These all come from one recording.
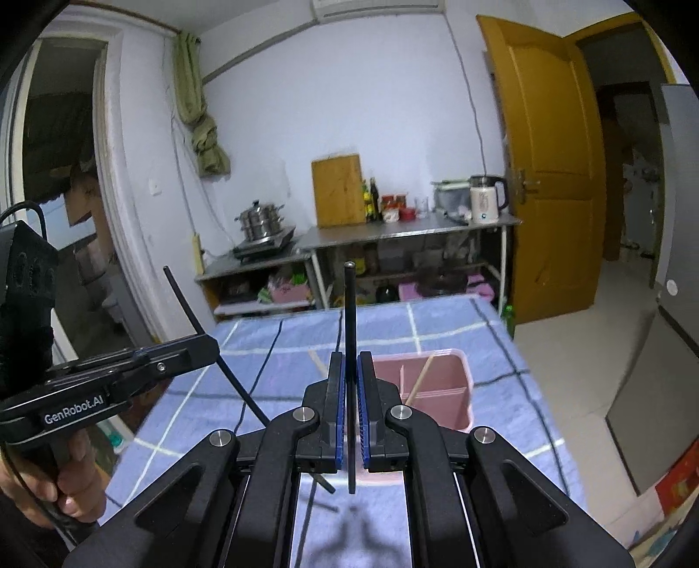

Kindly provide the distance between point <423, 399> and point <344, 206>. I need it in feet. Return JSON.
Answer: {"value_ft": 4.8}
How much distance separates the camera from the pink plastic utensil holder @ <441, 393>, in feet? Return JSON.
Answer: {"value_ft": 0.9}
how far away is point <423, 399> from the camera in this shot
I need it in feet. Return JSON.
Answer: {"value_ft": 0.9}
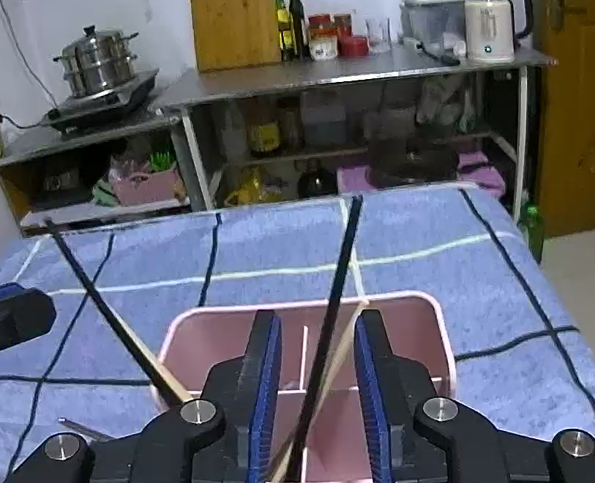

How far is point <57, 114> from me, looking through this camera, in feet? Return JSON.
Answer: {"value_ft": 4.0}
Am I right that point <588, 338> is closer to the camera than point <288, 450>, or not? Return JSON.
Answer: {"value": false}
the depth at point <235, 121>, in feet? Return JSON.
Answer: {"value_ft": 5.0}
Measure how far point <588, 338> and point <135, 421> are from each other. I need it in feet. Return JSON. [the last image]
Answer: {"value_ft": 4.1}
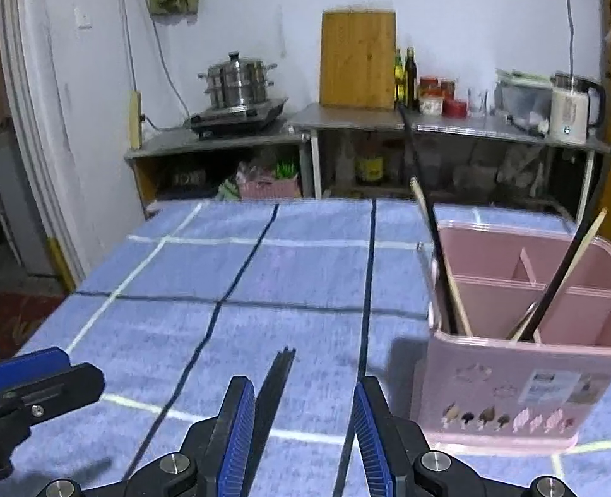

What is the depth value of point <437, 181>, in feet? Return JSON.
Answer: {"value_ft": 5.1}
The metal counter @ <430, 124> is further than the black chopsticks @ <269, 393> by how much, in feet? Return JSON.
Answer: {"value_ft": 3.0}
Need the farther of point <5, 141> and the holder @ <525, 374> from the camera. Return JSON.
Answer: {"value": "point <5, 141>"}
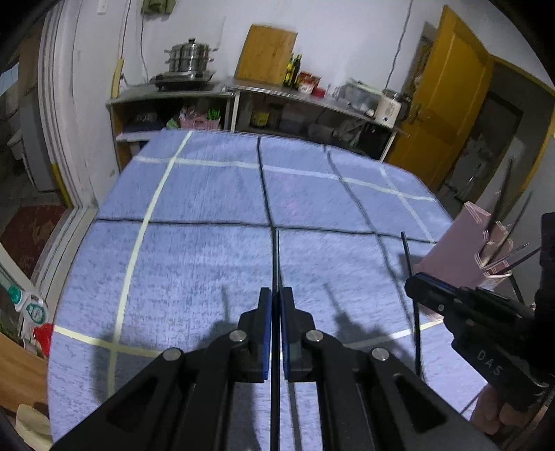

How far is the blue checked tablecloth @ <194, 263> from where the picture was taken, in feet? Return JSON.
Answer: {"value_ft": 0.7}
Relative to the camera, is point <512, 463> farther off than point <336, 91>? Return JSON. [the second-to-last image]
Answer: {"value": false}
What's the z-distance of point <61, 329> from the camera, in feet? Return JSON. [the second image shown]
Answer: {"value_ft": 1.5}
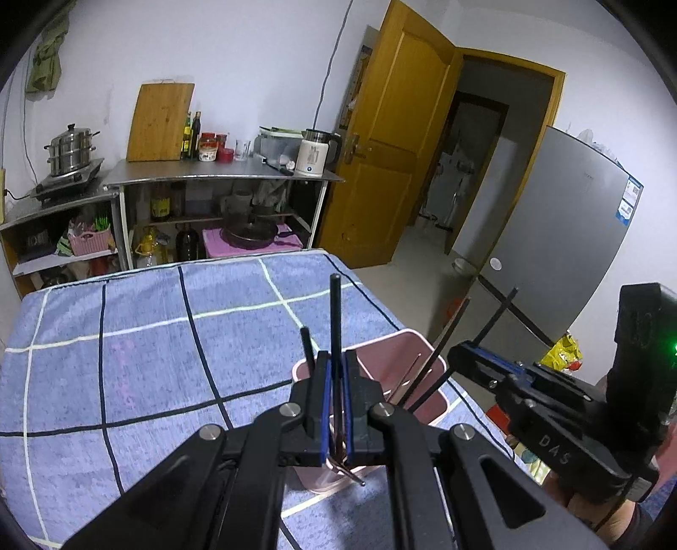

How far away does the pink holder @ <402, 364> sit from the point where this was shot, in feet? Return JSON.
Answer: {"value_ft": 0.9}
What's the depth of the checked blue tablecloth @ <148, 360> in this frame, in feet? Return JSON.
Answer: {"value_ft": 0.9}
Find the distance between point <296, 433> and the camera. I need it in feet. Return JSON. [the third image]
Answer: {"value_ft": 0.9}
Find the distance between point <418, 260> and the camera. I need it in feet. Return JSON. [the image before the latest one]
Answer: {"value_ft": 1.0}
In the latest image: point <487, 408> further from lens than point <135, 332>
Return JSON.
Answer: {"value": true}
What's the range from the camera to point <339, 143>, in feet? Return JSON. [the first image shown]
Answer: {"value_ft": 4.9}
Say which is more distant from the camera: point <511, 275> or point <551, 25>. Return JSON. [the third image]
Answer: {"value": "point <551, 25>"}
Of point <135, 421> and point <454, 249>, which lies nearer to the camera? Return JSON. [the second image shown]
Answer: {"value": "point <135, 421>"}
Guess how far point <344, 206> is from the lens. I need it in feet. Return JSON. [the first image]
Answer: {"value_ft": 5.2}
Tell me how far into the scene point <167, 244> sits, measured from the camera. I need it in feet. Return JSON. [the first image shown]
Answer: {"value_ft": 3.9}
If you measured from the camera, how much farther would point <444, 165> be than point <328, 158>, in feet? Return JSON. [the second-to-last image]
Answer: {"value_ft": 3.2}
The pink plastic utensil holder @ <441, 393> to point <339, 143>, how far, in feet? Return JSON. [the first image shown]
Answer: {"value_ft": 5.3}
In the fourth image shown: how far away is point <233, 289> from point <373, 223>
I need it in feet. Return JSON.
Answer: {"value_ft": 0.8}
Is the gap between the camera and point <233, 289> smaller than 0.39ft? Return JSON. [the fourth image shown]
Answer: {"value": false}
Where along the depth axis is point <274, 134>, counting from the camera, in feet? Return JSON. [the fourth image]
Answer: {"value_ft": 4.5}
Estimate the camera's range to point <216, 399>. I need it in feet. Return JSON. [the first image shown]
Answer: {"value_ft": 1.5}
